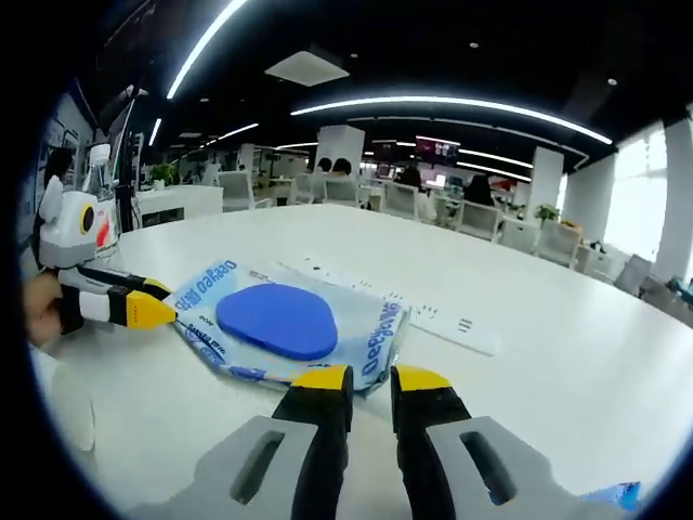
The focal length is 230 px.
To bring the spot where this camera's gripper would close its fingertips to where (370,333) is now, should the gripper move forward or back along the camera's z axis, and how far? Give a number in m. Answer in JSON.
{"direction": "forward", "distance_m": 0.040}

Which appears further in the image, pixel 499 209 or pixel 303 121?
pixel 303 121

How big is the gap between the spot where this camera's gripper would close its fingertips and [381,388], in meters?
0.029

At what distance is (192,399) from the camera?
3.68 inches

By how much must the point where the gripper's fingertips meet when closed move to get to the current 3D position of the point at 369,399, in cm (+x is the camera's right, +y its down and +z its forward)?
(-1.0, 3.0, 0.1)

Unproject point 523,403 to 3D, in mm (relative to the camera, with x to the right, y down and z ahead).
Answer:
(118, 105, 121)

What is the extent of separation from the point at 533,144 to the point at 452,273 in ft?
18.797

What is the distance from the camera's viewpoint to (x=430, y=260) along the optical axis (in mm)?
414

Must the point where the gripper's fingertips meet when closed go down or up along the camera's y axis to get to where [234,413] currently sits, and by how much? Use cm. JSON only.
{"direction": "down", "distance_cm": 3.2}

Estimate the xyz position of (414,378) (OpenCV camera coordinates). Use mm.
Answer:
(20, 50, 90)

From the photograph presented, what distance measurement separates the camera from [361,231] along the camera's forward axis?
0.559 m

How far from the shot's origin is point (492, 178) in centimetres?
455.5

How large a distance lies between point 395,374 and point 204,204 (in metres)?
2.122

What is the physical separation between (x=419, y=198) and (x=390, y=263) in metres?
2.146

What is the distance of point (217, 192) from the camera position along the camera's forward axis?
5.369 ft

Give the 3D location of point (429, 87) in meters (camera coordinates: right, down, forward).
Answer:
(1.030, -2.978, 2.924)

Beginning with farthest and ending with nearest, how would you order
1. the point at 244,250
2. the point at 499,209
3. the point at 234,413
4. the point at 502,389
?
the point at 499,209
the point at 244,250
the point at 502,389
the point at 234,413

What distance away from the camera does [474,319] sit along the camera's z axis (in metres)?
0.235

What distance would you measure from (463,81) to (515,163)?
263.9 centimetres

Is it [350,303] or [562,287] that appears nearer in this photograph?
[350,303]

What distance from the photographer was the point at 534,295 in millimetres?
319

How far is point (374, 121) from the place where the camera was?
188.89 inches

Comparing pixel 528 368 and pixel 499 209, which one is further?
pixel 499 209

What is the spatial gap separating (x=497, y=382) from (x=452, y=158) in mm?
3334

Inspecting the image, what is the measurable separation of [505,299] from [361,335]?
23.9 cm

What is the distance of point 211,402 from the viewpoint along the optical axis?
0.321 ft

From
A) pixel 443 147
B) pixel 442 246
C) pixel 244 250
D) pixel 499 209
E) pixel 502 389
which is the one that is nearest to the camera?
pixel 502 389
